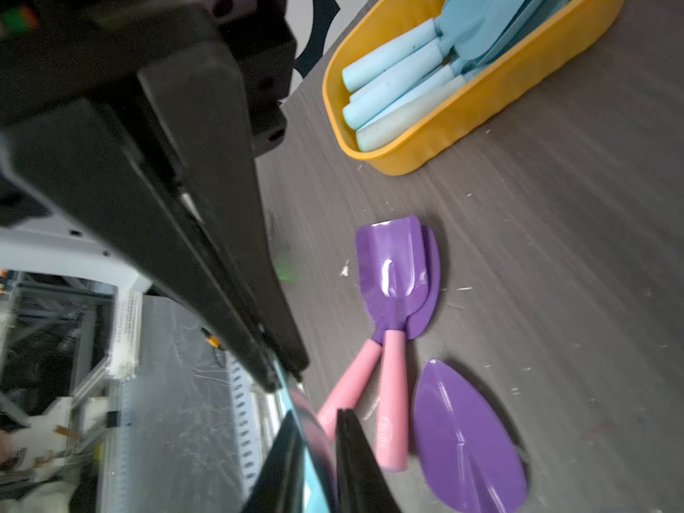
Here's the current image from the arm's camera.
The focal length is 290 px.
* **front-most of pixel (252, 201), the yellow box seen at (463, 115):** Pixel (252, 201)
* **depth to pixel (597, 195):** 220 mm
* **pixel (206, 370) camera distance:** 437 mm
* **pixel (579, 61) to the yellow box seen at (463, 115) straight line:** 99 mm
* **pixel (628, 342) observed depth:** 193 mm
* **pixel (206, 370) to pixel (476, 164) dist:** 448 mm
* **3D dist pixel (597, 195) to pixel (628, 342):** 96 mm
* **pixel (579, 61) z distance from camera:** 247 mm
